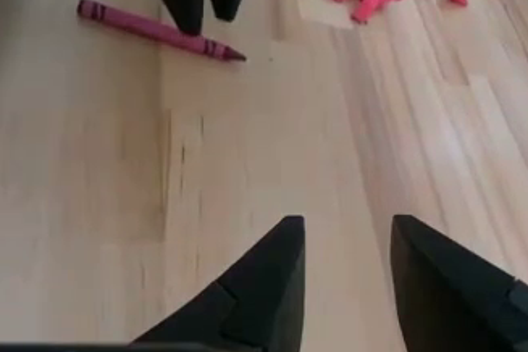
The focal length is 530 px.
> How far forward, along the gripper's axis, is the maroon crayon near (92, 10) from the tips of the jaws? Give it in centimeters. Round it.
Estimated 18cm.
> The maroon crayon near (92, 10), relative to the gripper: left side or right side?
Left!
